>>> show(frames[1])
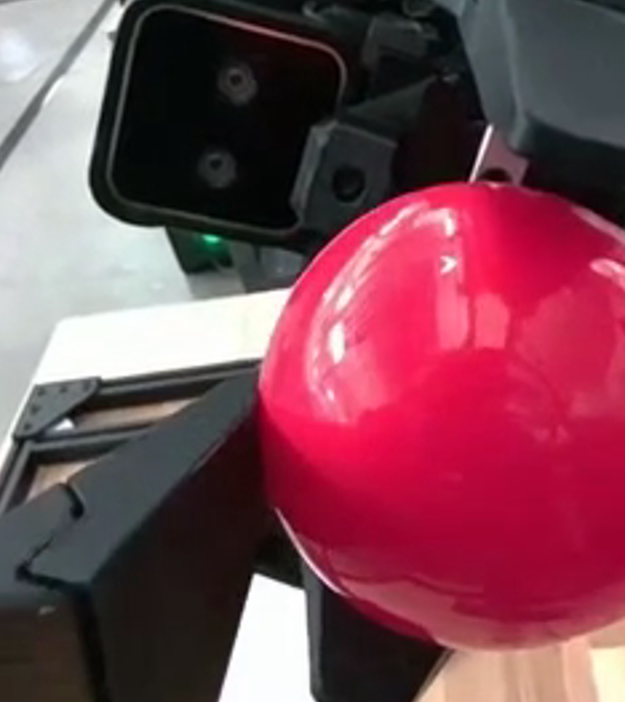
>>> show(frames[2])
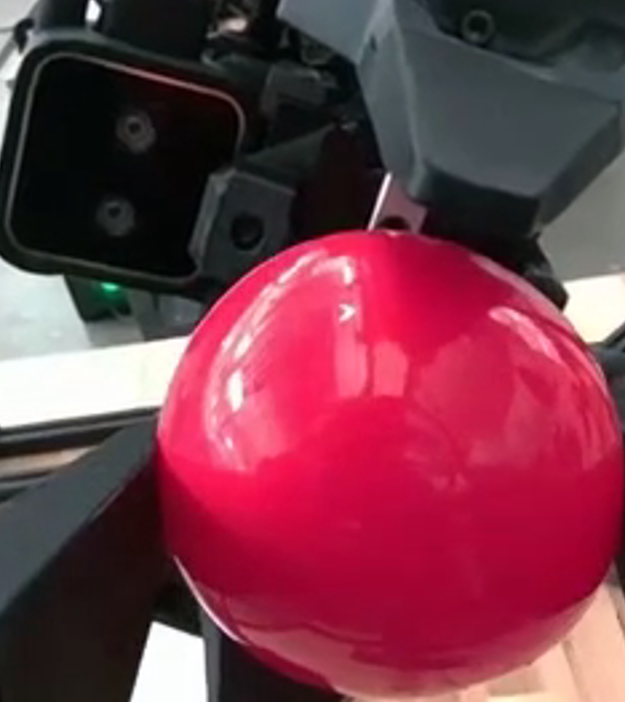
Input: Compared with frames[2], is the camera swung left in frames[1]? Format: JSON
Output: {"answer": "yes"}
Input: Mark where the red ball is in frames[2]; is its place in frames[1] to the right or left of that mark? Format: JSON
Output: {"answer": "right"}
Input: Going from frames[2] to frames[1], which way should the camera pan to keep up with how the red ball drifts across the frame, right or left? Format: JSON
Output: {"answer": "right"}
